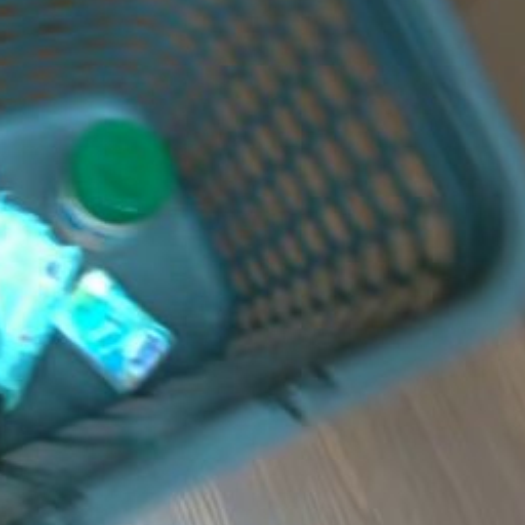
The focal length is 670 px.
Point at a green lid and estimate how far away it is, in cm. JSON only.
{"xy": [122, 167], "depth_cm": 43.1}
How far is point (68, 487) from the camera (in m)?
0.23
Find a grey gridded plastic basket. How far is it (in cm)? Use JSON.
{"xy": [341, 255], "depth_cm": 40.2}
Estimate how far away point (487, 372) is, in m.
0.65
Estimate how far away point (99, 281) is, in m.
0.47
